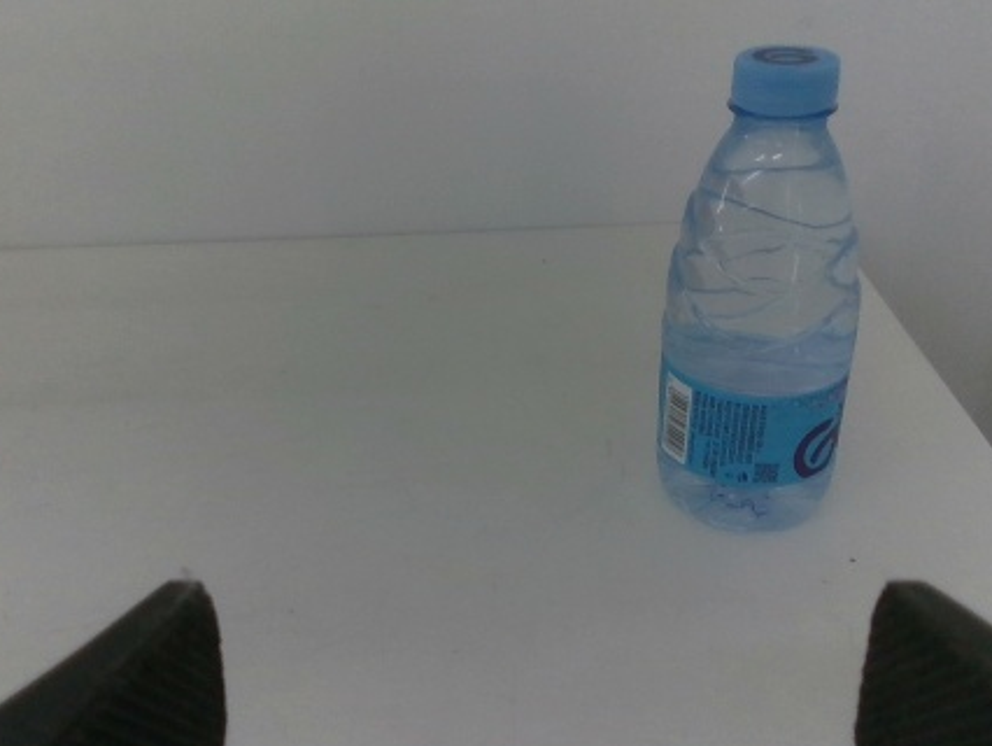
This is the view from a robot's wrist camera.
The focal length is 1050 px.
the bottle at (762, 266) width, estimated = 6.2 cm
